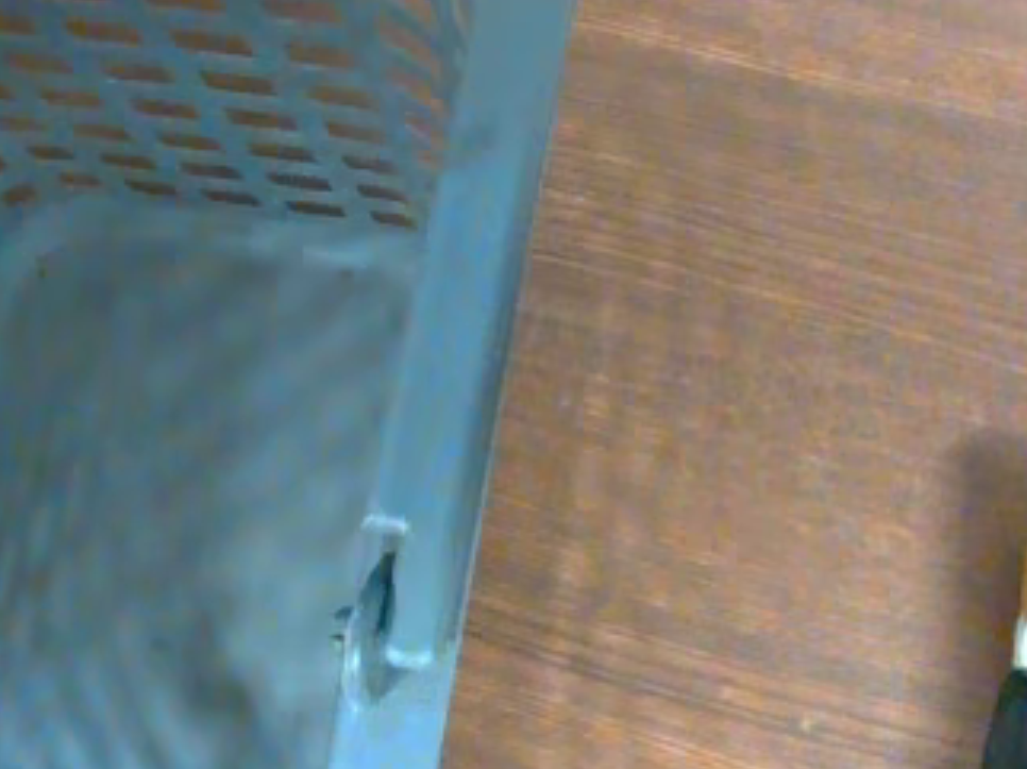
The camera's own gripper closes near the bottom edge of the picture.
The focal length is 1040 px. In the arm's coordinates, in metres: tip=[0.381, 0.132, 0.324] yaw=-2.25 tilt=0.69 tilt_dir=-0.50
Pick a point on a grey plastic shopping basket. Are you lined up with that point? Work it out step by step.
Grey plastic shopping basket: at (11, 97)
Spot straight below the gripper: (601, 635)
Offset right in the image ≈ -0.195 m
Offset up in the image ≈ 0.181 m
Image right, in the arm's axes = (cos(yaw), sin(yaw)) = (cos(-2.25), sin(-2.25)) = (-0.628, -0.778)
Image up, in the arm's axes = (-sin(yaw), cos(yaw)) = (0.778, -0.628)
Move = offset right × image right + offset up × image up = -0.195 × (-0.628, -0.778) + 0.181 × (0.778, -0.628) = (0.263, 0.038) m
Goal = tip + move = (0.381, 0.132) + (0.263, 0.038) = (0.644, 0.170) m
Distance to move = √(0.263² + 0.038²) = 0.266 m
Lined up (within 0.02 m)? 0.266 ≥ 0.02, so no
